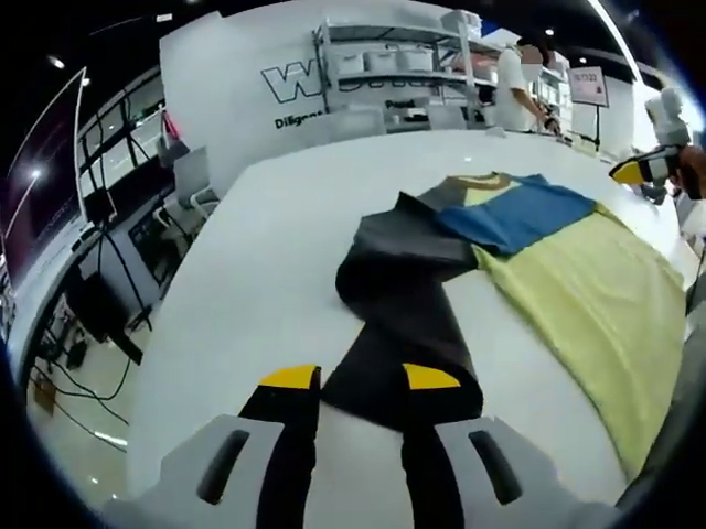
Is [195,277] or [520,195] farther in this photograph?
[520,195]

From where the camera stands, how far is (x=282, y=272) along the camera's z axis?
8.77 inches

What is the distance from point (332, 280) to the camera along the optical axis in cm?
20.3

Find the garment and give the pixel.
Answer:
[574,287]

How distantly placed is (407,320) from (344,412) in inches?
2.80

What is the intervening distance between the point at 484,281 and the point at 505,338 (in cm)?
5.7

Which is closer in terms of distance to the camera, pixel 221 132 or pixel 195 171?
pixel 195 171

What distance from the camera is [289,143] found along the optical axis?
7.448 feet

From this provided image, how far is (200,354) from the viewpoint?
0.493 ft

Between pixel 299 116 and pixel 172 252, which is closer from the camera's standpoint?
pixel 172 252

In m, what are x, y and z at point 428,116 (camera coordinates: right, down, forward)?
(0.650, -1.379, 1.798)

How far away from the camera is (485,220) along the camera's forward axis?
0.743ft

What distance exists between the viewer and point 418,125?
1944mm

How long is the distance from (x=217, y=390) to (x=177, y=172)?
7.156 feet

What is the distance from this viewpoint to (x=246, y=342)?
0.520ft

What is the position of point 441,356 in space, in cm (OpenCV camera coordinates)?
(4.8, 5.3, 12.2)

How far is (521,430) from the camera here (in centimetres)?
7.8

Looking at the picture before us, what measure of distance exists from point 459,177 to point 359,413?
36.0cm
